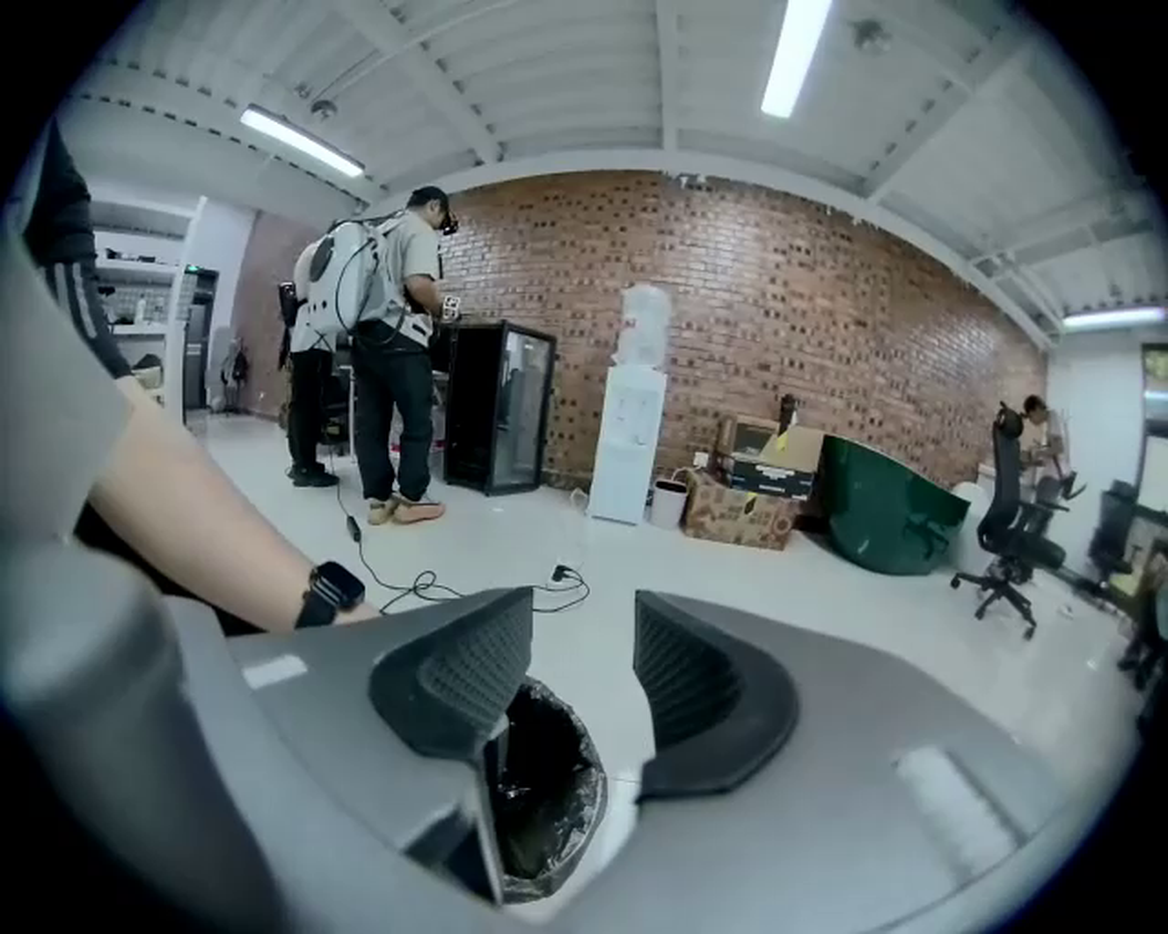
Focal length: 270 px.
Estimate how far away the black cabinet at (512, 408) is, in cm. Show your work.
Real span ≈ 66.9 cm
Edge pixels: (448, 405), (547, 411)
Span in pixels = √((547 - 448)² + (411 - 405)²) = 99 px
Distance = focal length · real span / span in pixels = 270 · 66.9 / 99 = 182.5 cm
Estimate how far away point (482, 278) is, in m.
1.92
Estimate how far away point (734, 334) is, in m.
1.60
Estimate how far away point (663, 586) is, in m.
1.00
